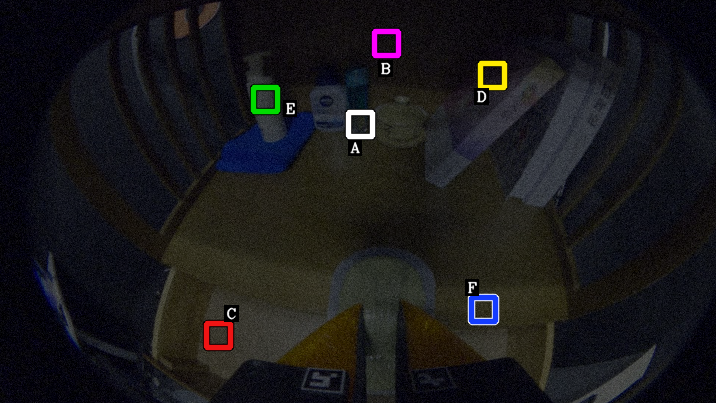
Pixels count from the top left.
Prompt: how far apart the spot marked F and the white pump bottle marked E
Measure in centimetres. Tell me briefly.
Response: Best guess: 42.3 cm.

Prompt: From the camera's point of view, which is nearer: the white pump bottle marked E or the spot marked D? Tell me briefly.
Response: The spot marked D is closer to the camera.

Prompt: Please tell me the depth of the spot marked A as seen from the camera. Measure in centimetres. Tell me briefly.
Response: 38.4 cm from the camera.

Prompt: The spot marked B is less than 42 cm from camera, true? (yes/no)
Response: yes

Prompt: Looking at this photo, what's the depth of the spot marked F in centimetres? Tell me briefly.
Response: Approximately 18.8 cm.

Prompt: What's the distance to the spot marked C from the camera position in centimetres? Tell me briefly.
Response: About 26.8 cm from the camera.

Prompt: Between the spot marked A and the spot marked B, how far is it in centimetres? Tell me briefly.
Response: roughly 16.7 cm

